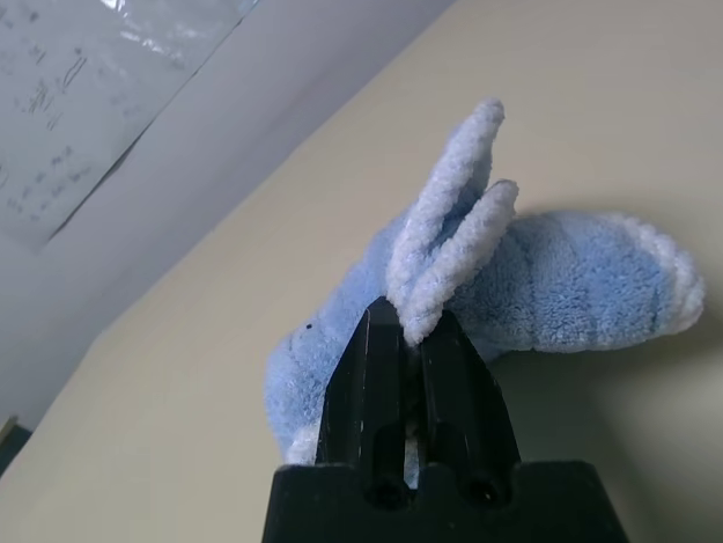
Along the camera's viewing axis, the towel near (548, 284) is 4.3 inches out.
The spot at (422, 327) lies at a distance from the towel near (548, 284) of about 1.4 inches.
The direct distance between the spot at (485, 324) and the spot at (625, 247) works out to 1.5 inches.
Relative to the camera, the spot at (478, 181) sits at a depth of 4.6 inches.
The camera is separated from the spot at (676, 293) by 4.0 inches.
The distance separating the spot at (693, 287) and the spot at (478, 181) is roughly 2.1 inches.
